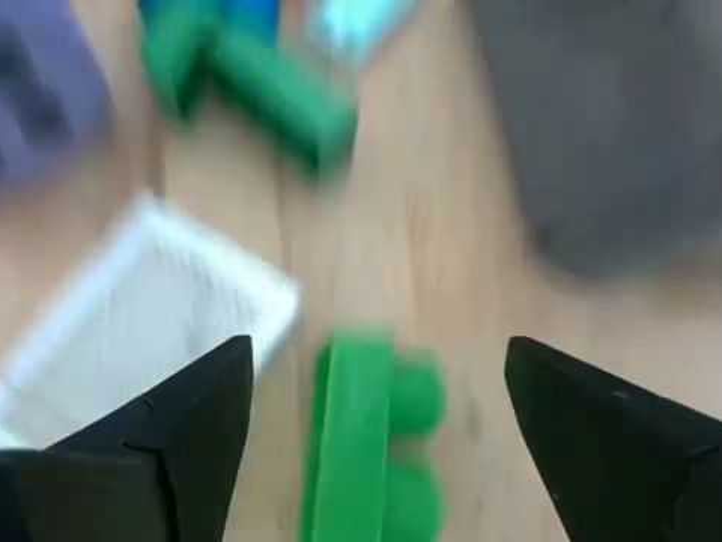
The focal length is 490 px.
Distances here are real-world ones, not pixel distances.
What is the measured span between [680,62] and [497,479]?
20.7 centimetres

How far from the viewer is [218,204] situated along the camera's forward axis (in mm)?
183

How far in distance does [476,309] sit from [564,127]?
9.3 centimetres

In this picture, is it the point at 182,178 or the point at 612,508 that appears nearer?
the point at 612,508

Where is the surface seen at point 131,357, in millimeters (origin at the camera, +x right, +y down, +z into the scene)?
(-69, 26, 143)

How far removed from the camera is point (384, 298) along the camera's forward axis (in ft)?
0.58

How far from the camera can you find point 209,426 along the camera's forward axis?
0.250 feet

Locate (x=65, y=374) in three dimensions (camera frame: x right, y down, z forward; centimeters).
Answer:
(-8.8, 3.1, 13.9)

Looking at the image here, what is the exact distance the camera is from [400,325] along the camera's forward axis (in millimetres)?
176

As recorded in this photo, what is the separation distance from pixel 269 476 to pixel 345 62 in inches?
6.65

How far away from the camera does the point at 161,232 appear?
0.515 ft

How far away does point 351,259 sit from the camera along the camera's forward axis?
0.18 meters

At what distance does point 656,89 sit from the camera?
22.4 cm

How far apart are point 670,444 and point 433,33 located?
8.12 inches

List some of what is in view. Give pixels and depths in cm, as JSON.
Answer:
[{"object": "green block", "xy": [370, 429], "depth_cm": 13.2}, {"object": "white card", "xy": [131, 339], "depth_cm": 14.4}]

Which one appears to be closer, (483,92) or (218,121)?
(218,121)

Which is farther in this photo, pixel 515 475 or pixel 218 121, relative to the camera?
pixel 218 121

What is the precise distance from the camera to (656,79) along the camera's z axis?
8.90 inches
